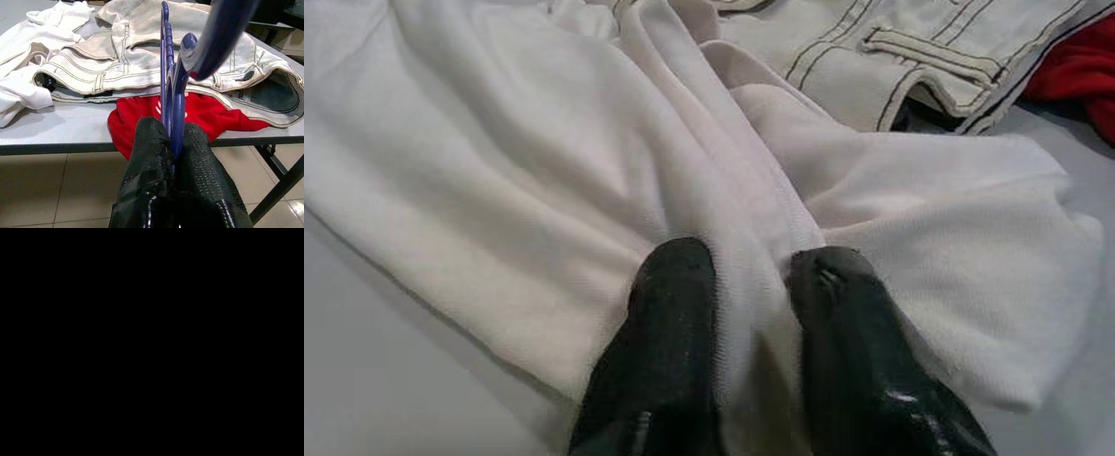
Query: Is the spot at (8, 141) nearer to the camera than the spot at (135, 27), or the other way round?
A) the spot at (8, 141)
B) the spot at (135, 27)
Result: A
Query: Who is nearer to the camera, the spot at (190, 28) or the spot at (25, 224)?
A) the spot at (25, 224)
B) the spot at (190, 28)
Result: B
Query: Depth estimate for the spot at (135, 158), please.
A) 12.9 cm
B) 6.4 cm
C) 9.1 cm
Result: B
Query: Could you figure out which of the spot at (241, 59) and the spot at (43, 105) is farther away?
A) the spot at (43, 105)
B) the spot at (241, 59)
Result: B
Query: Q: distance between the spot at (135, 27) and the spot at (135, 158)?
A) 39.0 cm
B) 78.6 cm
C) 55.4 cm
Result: A
